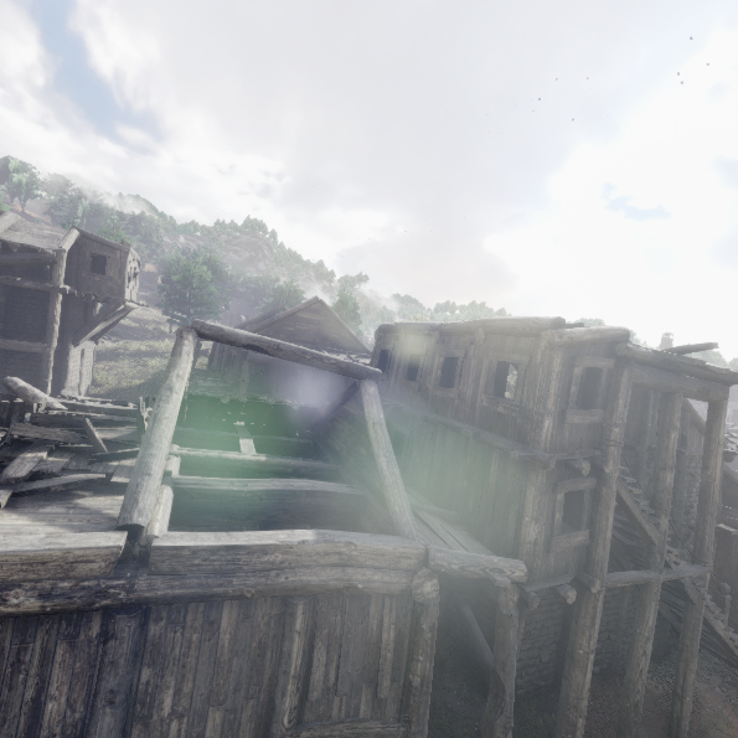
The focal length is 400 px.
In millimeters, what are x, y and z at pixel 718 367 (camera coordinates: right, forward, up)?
(8145, 9255, 23)

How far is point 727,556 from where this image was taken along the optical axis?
1721 centimetres

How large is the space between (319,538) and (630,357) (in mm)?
7937

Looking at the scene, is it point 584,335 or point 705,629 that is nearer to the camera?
point 584,335

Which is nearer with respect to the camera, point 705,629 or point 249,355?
point 705,629

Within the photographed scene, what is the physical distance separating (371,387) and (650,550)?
8.42 meters

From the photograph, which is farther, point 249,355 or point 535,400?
point 249,355

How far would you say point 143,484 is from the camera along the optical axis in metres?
6.20

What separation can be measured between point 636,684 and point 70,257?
89.4 ft

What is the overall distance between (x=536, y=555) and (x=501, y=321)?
5414mm

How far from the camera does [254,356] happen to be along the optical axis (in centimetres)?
2123

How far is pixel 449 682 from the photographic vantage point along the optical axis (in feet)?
38.2

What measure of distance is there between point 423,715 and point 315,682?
2.24 meters

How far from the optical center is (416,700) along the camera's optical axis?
700cm

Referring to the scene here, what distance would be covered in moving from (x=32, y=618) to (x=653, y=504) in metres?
12.8

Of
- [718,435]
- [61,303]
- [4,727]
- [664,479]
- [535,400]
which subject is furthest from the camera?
[61,303]

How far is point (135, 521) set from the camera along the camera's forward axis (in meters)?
5.74

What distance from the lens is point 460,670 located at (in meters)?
12.1

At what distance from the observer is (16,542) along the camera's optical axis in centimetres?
501

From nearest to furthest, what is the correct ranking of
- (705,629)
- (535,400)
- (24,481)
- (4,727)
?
(4,727)
(24,481)
(535,400)
(705,629)

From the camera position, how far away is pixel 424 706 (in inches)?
277

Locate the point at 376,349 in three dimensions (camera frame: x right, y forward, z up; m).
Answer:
(0.31, 16.66, 0.82)

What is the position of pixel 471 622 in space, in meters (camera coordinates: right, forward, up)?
(2.52, 9.80, -6.20)
